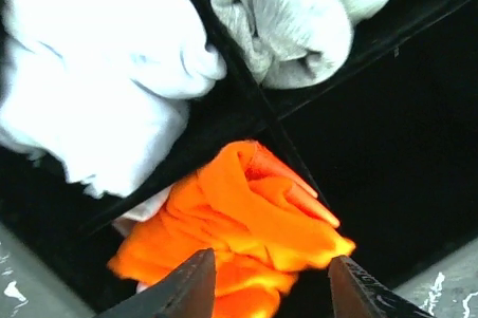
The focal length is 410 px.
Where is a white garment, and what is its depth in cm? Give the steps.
Location: (106, 47)
Opposite edges: (6, 61), (214, 82)
Size in the image = √((214 - 6)² + (82 - 61)²) = 209 px
True size ≈ 6.8 cm
Distance from the camera = focal length × true size / size in the image = 410 × 6.8 / 209 = 13.3 cm
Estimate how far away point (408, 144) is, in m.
0.212
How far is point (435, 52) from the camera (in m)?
0.184
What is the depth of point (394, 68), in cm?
19.6
